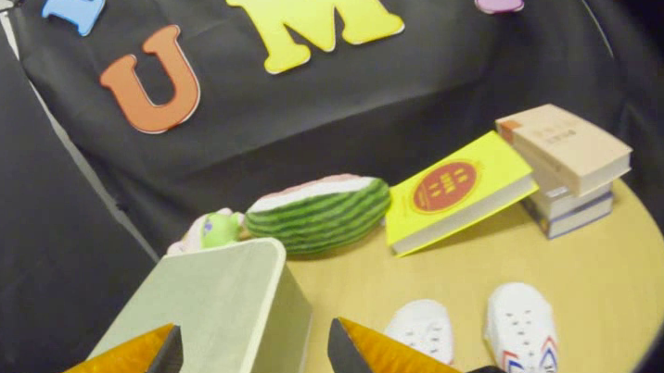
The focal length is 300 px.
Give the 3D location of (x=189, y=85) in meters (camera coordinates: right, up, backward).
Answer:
(-0.364, 0.324, -0.700)

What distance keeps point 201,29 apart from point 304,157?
0.48m

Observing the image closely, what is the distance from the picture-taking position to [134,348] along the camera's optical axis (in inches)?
3.49

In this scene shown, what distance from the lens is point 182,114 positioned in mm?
740

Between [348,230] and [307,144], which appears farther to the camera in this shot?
[307,144]

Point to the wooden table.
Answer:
(595, 276)

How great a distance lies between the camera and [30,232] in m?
0.57

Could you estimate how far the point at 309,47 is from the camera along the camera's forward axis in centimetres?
64.3

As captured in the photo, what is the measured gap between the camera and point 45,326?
1.702ft

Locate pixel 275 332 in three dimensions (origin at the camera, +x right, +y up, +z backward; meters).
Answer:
(-0.055, -0.192, -0.300)

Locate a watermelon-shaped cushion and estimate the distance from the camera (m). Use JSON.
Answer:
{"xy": [318, 212], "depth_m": 0.522}

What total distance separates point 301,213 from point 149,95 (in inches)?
24.40

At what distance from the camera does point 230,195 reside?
0.85 m

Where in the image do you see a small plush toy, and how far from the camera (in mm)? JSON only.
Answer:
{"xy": [210, 232], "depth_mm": 593}

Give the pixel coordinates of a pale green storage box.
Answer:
(215,326)

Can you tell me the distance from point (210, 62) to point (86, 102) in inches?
20.01

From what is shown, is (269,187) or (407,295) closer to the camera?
(407,295)

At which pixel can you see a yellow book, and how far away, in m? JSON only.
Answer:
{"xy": [455, 191], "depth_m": 0.498}

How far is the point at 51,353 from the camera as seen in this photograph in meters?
0.49

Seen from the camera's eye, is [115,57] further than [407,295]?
Yes

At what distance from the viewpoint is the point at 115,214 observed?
91.8cm

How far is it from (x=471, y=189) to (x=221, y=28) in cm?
69.4
